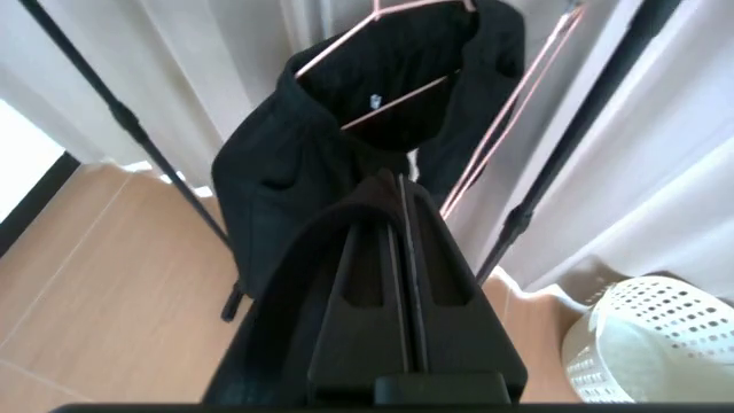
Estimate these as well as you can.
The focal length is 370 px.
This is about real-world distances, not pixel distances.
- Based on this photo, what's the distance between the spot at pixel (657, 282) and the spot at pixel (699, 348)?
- 253 millimetres
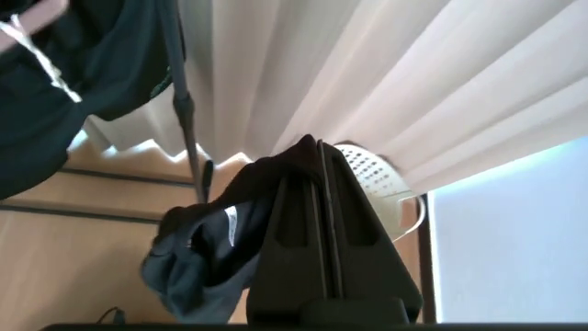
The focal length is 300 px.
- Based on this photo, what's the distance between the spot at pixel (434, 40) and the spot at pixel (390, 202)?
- 722 millimetres
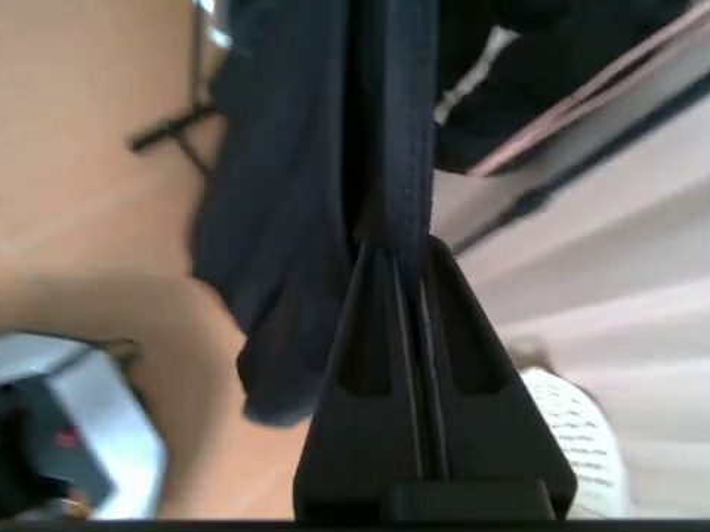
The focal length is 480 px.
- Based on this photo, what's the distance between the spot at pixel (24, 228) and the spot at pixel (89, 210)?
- 151 millimetres
